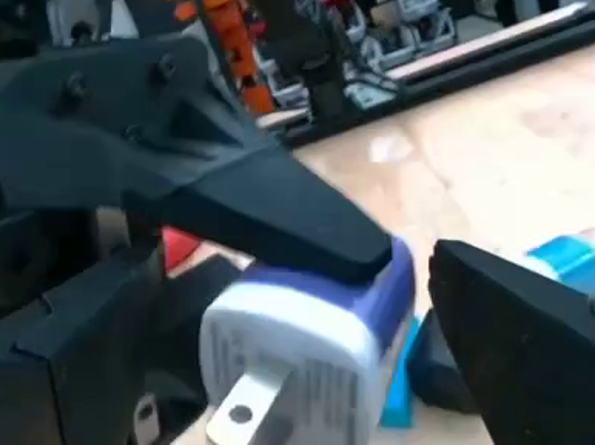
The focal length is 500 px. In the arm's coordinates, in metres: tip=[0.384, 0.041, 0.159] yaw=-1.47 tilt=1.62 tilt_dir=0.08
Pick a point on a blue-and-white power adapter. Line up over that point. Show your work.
Blue-and-white power adapter: pixel (302, 334)
Going straight down, the gripper lands at: (294, 258)
Gap right in the image ≈ -0.001 m
Gap up in the image ≈ -0.030 m
Image right, in the arm's axes = (cos(yaw), sin(yaw)) = (cos(-1.47), sin(-1.47)) = (0.101, -0.995)
Image up, in the arm's axes = (-sin(yaw), cos(yaw)) = (0.995, 0.101)
Move = gap right * image right + gap up * image up = -0.001 * (0.101, -0.995) + (-0.030) * (0.995, 0.101) = (-0.030, -0.002) m
Target = tip + move = (0.384, 0.041) + (-0.030, -0.002) = (0.354, 0.039) m
Length of the move = sqrt((-0.030)^2 + (-0.002)^2) = 0.030 m
Already lined up (within 0.02 m)? 0.030 >= 0.02, so no
